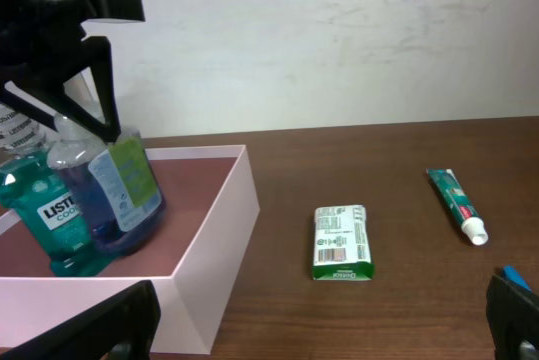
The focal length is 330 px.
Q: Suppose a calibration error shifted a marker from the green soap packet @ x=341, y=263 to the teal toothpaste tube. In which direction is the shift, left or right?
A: Right.
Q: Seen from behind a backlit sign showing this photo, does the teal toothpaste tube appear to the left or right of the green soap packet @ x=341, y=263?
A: Left.
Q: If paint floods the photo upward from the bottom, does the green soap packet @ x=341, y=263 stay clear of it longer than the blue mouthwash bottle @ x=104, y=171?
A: No.
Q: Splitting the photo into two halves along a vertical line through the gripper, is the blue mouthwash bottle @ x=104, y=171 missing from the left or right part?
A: Right.
